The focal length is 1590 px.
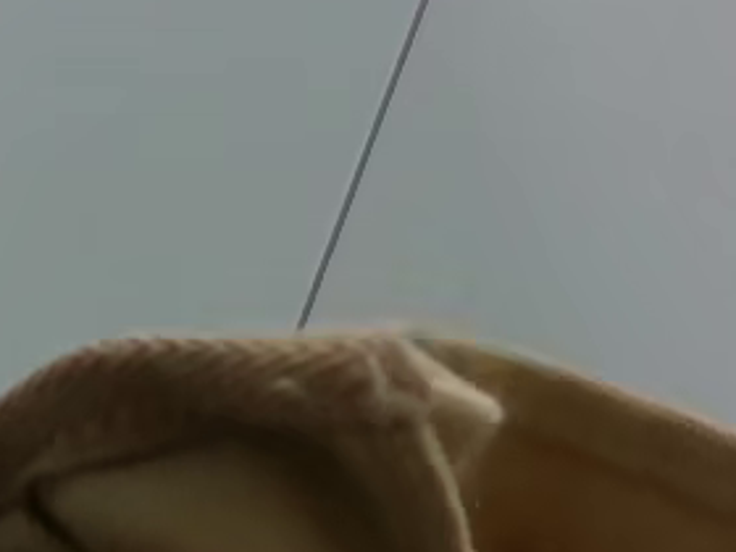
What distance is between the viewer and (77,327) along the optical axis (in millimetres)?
700

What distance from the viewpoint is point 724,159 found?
0.604 m

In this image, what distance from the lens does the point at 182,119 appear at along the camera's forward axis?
723 millimetres

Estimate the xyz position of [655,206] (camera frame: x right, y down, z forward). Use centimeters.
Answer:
(10.7, -2.6, 60.8)

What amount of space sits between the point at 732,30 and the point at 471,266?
13.3 centimetres

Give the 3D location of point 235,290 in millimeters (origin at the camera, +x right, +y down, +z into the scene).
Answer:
(-56, 6, 672)

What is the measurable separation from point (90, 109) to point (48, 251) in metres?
0.074

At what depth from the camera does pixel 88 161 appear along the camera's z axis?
0.738 metres

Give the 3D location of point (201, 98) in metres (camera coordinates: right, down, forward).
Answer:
(-0.076, -0.081, 0.724)

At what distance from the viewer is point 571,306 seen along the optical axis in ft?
1.983

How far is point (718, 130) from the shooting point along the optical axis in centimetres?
61.0

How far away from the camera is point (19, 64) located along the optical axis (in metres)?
0.784

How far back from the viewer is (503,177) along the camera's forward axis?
2.099ft

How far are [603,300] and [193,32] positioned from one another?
25.3 centimetres

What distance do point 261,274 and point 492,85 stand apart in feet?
0.405

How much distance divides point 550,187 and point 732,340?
0.319 ft

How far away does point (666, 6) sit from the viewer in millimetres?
641
